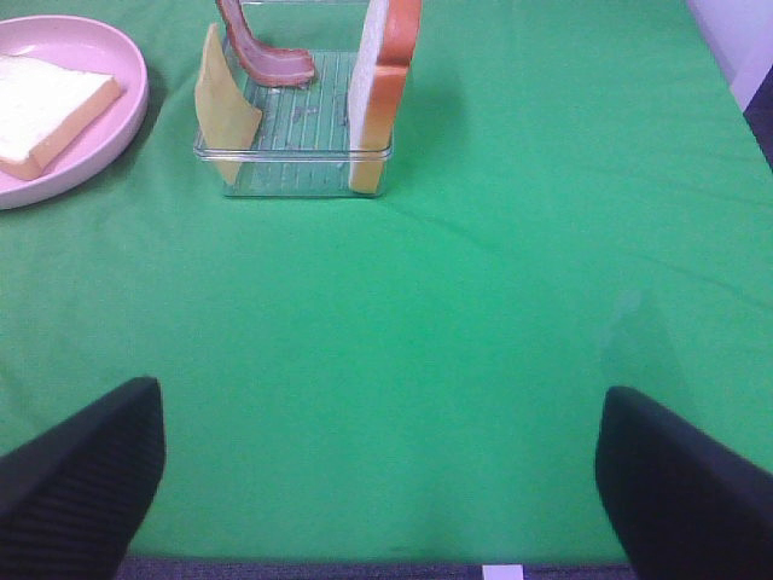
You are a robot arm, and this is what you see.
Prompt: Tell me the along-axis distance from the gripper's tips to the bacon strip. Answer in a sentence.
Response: Only counting the approach direction, the bacon strip is forward of the fingertip plane by 43.3 centimeters.

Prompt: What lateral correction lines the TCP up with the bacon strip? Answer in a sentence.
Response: The side offset from the fingertips to the bacon strip works out to 8.6 centimeters left.

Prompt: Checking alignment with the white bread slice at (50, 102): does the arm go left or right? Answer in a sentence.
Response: To center on the white bread slice at (50, 102), the arm must translate left.

